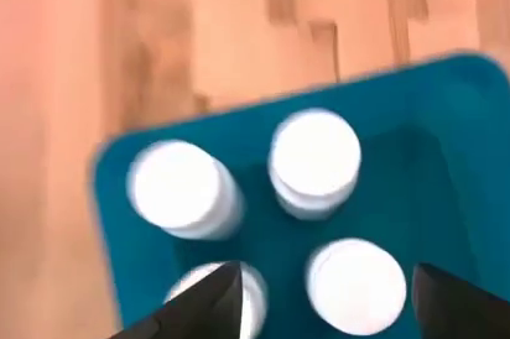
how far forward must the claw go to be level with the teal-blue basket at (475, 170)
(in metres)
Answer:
0.114 m
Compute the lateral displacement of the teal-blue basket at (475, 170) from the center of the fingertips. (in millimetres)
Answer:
right: 88 mm
